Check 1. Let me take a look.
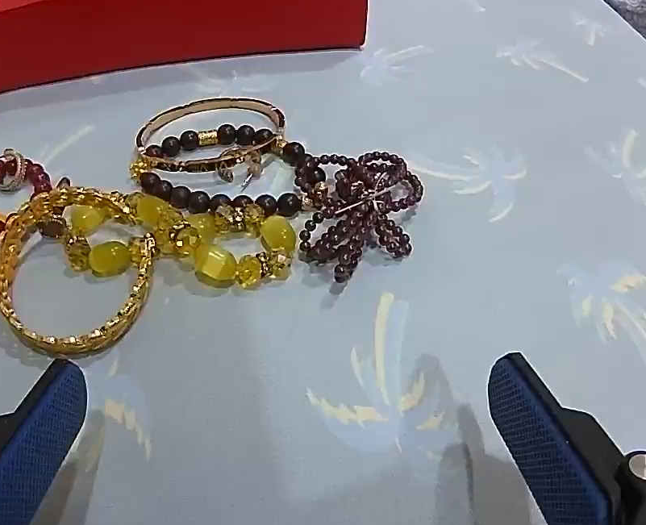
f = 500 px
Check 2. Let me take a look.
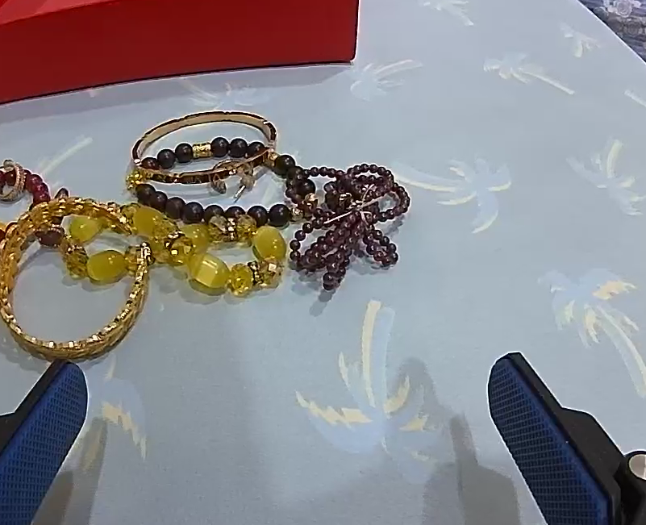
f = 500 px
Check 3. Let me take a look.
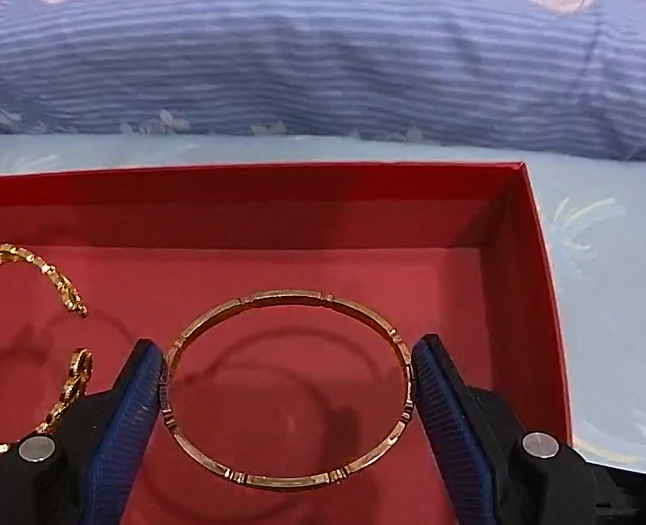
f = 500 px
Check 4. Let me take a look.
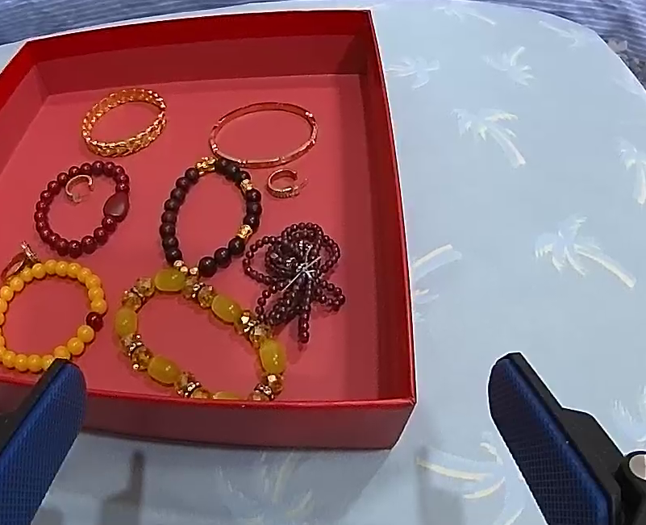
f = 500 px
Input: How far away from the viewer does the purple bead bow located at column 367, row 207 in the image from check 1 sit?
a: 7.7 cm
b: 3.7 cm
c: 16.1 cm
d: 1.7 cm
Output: c: 16.1 cm
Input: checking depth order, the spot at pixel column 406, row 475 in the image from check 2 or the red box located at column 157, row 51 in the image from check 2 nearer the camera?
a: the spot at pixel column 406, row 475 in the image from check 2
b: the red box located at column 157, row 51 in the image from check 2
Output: a: the spot at pixel column 406, row 475 in the image from check 2
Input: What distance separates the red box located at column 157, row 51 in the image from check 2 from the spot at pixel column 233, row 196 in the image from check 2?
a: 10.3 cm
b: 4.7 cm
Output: a: 10.3 cm
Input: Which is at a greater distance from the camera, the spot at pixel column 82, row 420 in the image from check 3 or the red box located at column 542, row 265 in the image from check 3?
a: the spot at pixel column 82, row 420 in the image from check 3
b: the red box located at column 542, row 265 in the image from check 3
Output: b: the red box located at column 542, row 265 in the image from check 3
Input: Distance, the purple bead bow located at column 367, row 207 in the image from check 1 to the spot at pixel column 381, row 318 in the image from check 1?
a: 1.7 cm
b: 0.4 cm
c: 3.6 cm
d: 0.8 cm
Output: c: 3.6 cm
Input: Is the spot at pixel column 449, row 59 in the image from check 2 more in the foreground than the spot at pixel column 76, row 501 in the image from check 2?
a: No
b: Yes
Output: a: No
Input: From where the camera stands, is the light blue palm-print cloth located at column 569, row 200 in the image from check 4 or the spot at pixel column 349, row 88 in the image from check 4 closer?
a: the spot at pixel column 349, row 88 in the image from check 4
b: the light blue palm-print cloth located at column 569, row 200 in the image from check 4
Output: b: the light blue palm-print cloth located at column 569, row 200 in the image from check 4
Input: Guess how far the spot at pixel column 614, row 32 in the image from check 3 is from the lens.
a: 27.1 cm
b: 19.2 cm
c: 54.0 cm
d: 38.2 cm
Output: b: 19.2 cm
